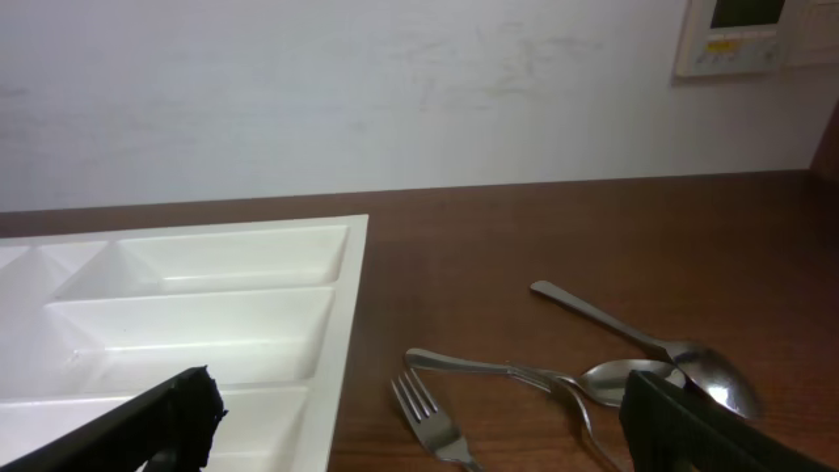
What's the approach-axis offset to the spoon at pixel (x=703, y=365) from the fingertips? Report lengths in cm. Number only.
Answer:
17.3
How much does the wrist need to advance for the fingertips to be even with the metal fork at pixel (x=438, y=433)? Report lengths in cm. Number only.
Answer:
12.5
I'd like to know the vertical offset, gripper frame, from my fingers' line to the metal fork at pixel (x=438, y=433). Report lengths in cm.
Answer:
16.0 down
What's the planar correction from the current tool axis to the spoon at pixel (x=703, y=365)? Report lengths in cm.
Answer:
21.2 to the right and 14.6 down
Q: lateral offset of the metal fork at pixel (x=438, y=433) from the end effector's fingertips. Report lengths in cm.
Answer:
1.4 to the right
